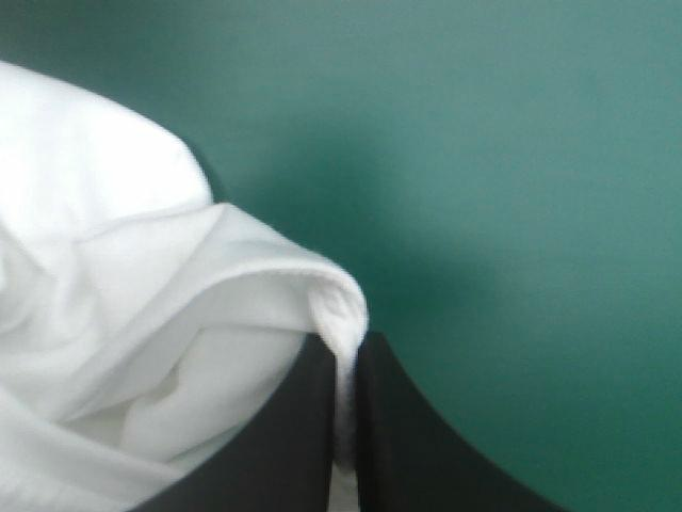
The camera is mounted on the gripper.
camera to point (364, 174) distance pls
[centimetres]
Its depth is about 16.2 cm.
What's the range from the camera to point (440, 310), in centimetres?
I'd estimate 17.0 cm.
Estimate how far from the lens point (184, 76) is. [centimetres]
About 15.7 cm.
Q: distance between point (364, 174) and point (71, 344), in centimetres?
Straight line: 9.5 cm.
